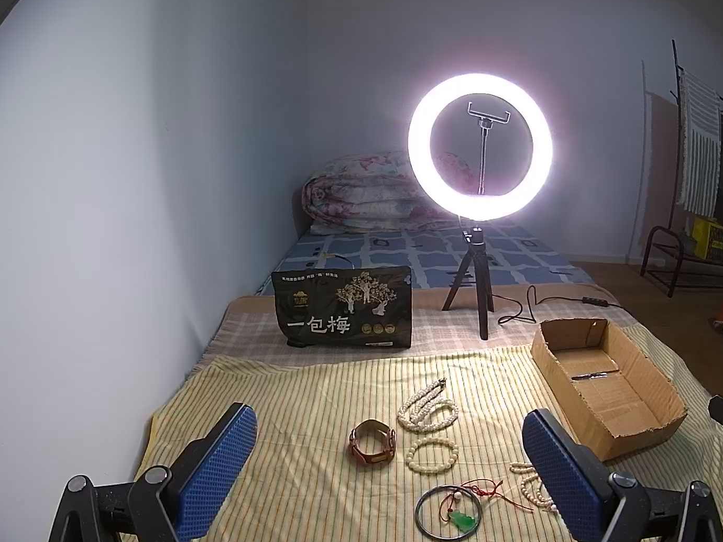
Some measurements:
Query: How far does the brown leather watch at 372,447 lie from the point of view of this shot?
a. 37.7 cm
b. 54.9 cm
c. 79.8 cm
d. 25.9 cm
Result: a
Query: When you look at this picture and think about how far things are from the camera, which would you say is nearer, the black printed bag at 343,312 or the green pendant at 462,519?
a. the black printed bag
b. the green pendant
Result: b
Query: Estimate the actual length of the black printed bag at 343,312.
a. 48.4 cm
b. 23.6 cm
Result: b
Query: I'm wondering how far the yellow striped cloth at 301,509 is from the green pendant at 462,519.
a. 42.2 cm
b. 17.3 cm
c. 27.0 cm
Result: b
